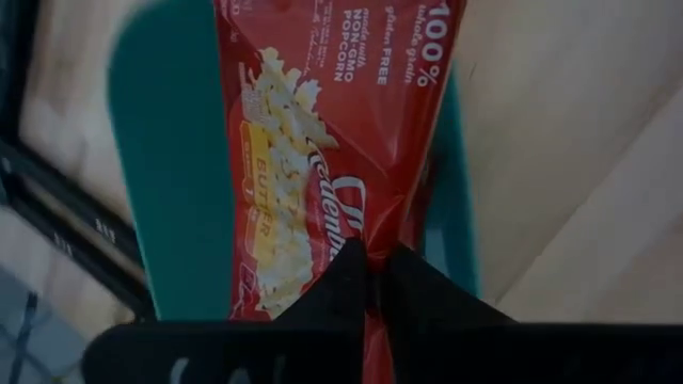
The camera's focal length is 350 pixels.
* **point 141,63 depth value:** 0.190 m.
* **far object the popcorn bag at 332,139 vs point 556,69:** Point 556,69.
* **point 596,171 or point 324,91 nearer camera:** Point 324,91.
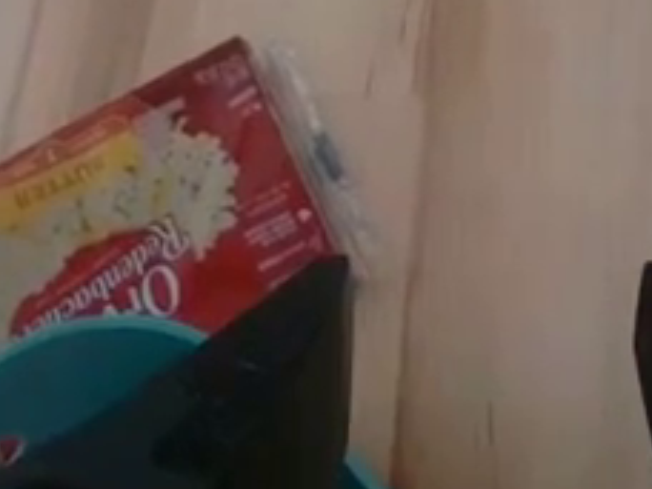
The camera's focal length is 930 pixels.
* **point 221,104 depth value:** 0.330 m.
